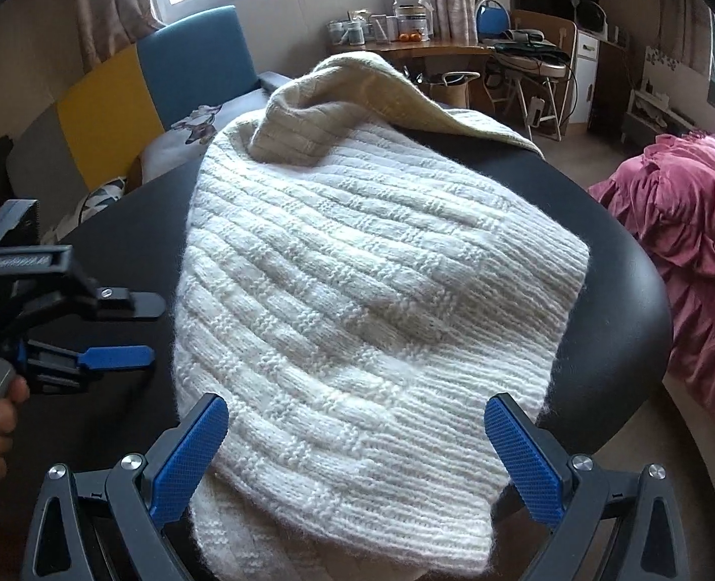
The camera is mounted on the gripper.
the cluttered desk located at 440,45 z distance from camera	80.4 centimetres
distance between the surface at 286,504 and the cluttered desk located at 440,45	122.4 centimetres
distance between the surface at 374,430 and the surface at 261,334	7.6 centimetres
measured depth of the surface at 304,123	28.3 centimetres
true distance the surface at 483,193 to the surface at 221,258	18.5 centimetres
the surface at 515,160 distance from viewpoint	28.6 centimetres
